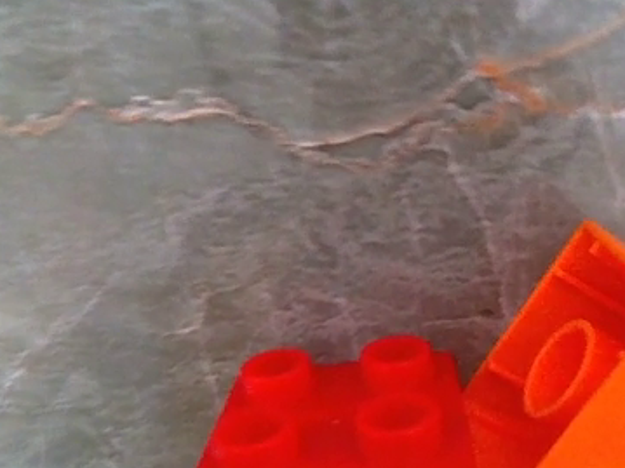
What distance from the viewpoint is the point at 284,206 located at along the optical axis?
0.092 m

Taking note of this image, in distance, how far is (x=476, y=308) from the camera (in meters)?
0.093

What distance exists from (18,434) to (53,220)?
36 mm

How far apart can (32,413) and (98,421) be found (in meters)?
0.010

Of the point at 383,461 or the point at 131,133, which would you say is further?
the point at 131,133

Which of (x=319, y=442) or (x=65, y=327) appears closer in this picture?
(x=319, y=442)

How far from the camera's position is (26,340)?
102 millimetres

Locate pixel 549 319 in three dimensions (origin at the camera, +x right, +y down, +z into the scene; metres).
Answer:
(0.030, 0.011, 0.084)

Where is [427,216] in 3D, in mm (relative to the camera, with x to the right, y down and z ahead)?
(15, -2, 91)

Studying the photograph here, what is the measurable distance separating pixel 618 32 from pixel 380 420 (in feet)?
0.179

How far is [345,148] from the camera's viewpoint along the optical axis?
0.090 metres

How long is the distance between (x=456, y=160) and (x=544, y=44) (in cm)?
1.7

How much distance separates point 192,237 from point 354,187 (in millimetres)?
23

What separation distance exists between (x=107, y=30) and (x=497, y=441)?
6.9 centimetres

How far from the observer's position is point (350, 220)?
0.092 meters

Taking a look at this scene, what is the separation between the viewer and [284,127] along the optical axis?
0.090 m

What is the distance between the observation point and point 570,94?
0.085m

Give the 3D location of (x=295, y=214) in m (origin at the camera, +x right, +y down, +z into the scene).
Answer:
(-0.002, -0.002, 0.093)

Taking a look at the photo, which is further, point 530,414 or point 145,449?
point 145,449

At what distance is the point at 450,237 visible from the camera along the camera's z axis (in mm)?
91

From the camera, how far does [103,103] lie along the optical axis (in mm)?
92
